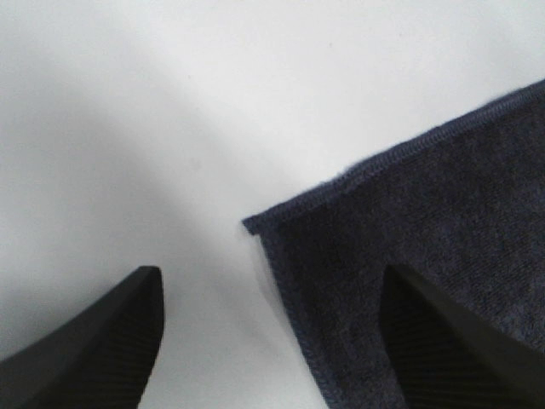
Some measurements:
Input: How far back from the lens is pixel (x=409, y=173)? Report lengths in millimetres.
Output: 164mm.
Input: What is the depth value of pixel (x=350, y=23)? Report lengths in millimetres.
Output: 166mm.
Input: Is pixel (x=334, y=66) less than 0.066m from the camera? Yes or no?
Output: No.
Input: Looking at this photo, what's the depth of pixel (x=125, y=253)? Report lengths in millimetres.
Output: 126mm.
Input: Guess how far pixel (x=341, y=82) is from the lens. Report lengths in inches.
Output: 6.3in.
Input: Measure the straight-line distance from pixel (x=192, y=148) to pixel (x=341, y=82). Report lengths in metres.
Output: 0.063m.
